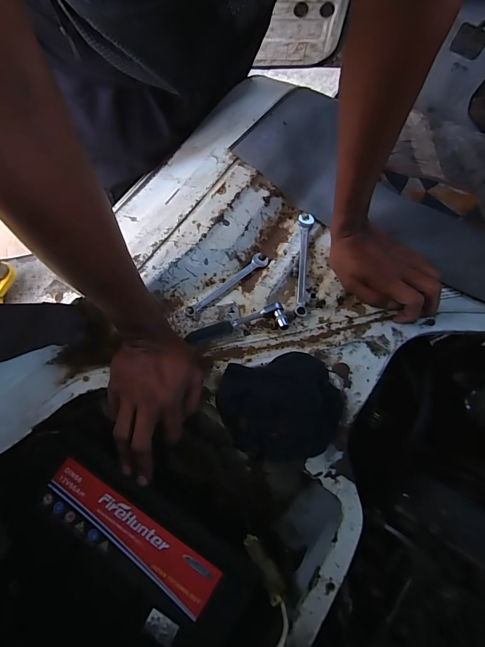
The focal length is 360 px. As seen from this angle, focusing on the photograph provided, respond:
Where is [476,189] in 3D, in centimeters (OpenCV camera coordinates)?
(51.5, -29.6, 78.8)

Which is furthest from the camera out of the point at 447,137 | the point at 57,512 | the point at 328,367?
the point at 447,137

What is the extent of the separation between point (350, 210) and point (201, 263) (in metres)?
0.20

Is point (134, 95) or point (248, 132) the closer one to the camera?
point (134, 95)

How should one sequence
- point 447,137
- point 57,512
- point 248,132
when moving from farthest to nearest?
point 447,137 > point 248,132 > point 57,512

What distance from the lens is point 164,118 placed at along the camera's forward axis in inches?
19.22

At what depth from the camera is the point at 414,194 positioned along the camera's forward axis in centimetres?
75.1

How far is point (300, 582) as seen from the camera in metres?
0.42

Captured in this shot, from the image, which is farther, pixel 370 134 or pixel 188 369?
pixel 188 369

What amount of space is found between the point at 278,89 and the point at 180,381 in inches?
19.36

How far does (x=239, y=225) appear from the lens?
0.49 meters

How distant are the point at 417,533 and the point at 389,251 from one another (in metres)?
0.35

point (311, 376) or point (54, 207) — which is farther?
point (311, 376)

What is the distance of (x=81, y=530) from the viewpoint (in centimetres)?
36.8

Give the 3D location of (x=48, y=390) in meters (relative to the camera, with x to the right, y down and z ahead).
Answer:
(-0.229, 0.079, 0.422)

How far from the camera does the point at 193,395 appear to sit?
0.43 meters

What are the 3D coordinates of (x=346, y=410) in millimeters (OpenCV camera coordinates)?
(129, 108, 442)

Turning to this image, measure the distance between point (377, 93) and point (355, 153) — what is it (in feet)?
0.21

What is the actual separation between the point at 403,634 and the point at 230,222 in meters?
0.53

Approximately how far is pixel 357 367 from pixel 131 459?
0.29 meters

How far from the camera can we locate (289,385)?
437 mm

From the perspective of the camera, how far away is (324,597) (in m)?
0.37

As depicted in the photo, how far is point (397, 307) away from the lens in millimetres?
456
